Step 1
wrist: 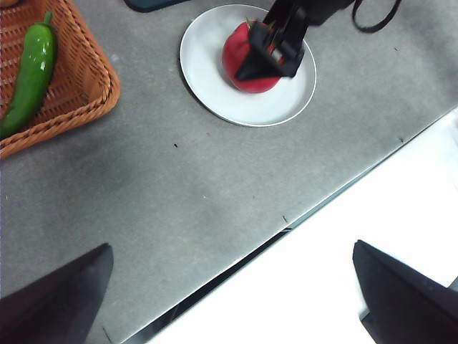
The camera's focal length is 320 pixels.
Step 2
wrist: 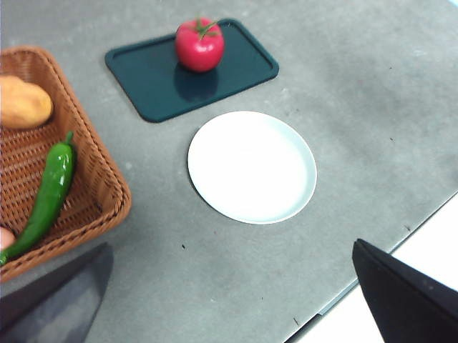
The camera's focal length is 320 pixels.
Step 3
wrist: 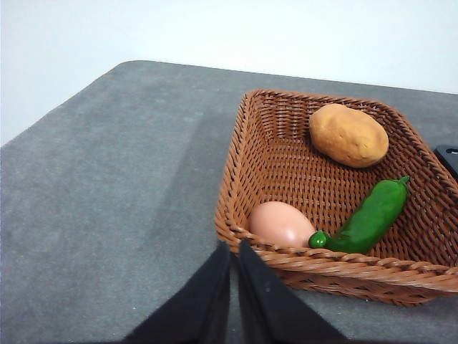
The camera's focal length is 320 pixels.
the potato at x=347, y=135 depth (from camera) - 35.1 cm
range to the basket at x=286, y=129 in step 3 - 43.4 cm
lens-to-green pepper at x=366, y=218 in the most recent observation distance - 26.7 cm
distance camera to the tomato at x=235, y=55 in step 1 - 39.2 cm
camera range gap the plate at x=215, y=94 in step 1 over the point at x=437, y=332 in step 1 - 34.3 cm
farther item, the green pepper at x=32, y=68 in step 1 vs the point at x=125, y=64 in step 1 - the point at x=125, y=64 in step 1
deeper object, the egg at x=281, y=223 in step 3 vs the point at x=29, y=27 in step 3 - the point at x=29, y=27 in step 3
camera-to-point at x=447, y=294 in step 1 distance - 8.2 cm
